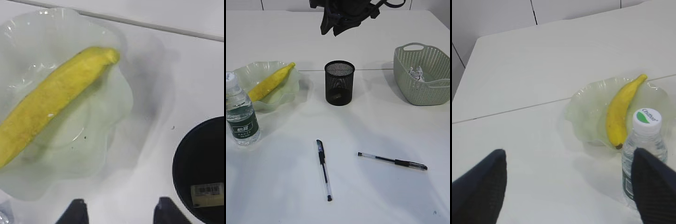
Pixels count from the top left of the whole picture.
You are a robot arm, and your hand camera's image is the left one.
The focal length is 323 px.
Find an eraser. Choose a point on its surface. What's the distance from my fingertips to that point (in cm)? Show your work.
Where the fingertips would meet: at (117, 207), depth ≈ 12.1 cm
Eraser: at (210, 194), depth ≈ 30.8 cm
Ahead = object depth - fingertip depth = 30.8 - 12.1 = 18.7 cm
Right of the fingertips ≈ 8.6 cm
Down from the fingertips ≈ 2.7 cm
Total distance = √(ahead² + right² + down²) = √(18.7² + 8.6² + 2.7²) = 20.8 cm
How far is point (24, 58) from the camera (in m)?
0.411
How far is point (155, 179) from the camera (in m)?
0.349
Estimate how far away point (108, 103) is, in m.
0.377
